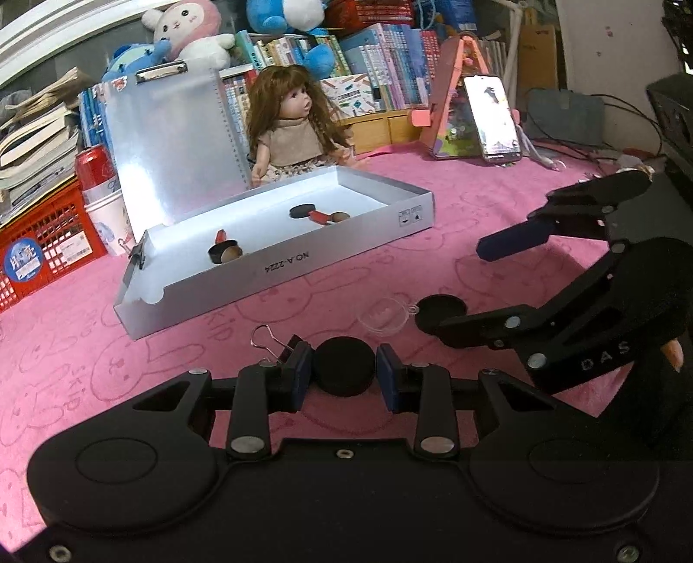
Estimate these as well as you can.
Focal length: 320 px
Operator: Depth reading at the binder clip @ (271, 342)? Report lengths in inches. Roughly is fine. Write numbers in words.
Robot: eight inches
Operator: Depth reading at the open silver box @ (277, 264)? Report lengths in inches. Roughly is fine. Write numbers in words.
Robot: ten inches
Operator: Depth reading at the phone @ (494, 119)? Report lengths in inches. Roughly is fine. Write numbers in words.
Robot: nineteen inches
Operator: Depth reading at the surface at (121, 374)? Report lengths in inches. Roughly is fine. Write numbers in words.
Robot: eight inches
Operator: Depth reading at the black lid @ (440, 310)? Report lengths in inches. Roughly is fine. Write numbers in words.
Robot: eight inches
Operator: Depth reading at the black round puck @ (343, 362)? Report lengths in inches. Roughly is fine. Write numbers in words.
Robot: six inches
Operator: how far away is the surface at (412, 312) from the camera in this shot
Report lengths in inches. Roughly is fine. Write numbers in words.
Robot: eight inches
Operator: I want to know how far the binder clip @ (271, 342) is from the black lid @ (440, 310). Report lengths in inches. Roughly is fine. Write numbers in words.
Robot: four inches
